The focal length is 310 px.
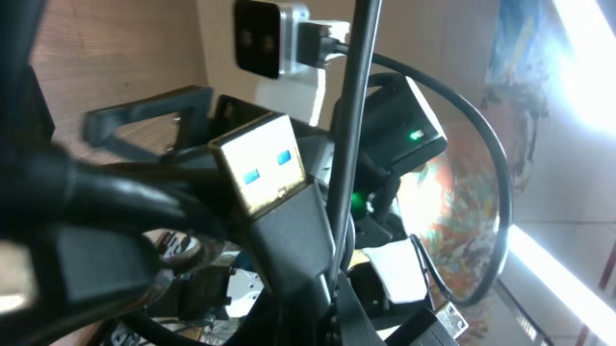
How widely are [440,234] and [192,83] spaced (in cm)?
241.4

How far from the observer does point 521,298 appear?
2.408 metres

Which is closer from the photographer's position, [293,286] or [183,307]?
[293,286]

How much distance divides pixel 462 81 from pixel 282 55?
82.6cm

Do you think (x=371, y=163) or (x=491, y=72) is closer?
(x=371, y=163)

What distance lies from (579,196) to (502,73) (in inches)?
44.48

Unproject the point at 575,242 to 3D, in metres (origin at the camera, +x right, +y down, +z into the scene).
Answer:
(2.060, 0.532, 2.386)

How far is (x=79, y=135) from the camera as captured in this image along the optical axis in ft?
1.307

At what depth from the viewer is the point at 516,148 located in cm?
226.2

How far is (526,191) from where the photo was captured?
2374 millimetres

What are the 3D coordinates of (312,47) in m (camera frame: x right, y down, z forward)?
(0.002, -0.072, 0.178)

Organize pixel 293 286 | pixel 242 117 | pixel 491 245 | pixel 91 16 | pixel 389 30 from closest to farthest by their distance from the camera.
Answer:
pixel 293 286 → pixel 242 117 → pixel 91 16 → pixel 389 30 → pixel 491 245

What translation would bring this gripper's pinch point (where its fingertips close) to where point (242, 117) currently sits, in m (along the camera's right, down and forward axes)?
(-0.040, -0.068, 0.097)

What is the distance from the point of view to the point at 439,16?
2.603 feet

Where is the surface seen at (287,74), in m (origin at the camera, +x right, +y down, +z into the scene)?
(-0.013, -0.059, 0.185)

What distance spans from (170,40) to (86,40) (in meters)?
0.267

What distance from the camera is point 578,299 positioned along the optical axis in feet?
5.224

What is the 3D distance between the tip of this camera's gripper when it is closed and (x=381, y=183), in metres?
0.172

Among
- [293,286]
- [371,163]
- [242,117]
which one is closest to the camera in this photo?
[293,286]

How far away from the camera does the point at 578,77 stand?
202.7 centimetres

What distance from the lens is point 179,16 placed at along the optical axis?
0.697 metres

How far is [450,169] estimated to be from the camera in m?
2.379

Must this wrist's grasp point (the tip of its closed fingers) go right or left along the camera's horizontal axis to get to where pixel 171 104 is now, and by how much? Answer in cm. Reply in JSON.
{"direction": "left", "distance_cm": 8.0}

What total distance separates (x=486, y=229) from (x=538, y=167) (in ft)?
2.011

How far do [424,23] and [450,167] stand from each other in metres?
1.792

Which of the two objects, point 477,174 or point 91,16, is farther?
point 477,174

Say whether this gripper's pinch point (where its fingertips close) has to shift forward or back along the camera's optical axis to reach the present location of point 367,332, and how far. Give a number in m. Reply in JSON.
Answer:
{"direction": "back", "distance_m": 0.037}
